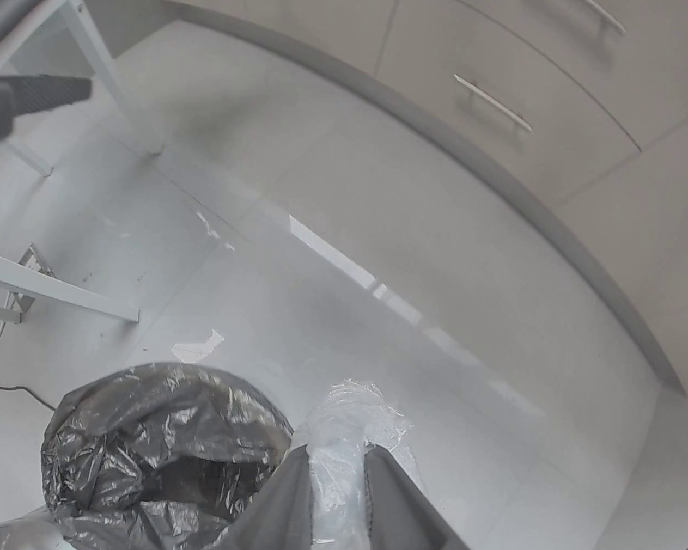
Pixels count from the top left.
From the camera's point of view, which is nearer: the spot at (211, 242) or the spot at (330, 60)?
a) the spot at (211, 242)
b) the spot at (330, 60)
a
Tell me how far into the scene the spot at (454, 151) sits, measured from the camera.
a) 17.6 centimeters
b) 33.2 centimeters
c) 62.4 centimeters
c
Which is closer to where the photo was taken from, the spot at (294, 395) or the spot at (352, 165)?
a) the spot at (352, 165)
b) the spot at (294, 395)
b
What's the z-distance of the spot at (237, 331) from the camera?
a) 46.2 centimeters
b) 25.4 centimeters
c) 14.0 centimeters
a
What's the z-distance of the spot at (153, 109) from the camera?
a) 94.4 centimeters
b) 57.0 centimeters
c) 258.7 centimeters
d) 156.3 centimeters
b
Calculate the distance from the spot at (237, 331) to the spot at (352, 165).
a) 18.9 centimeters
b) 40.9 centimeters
b
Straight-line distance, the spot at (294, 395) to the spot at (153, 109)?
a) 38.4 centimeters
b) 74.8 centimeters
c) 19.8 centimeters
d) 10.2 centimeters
b
